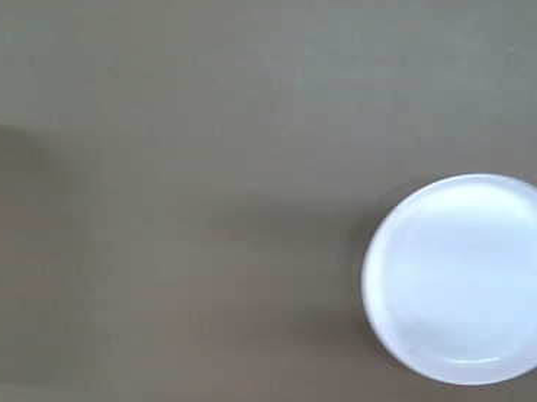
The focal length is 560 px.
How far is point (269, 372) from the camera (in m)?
0.535
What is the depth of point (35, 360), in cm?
56.3
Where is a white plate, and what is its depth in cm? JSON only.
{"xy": [475, 282], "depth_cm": 48.7}
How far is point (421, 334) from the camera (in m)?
0.503
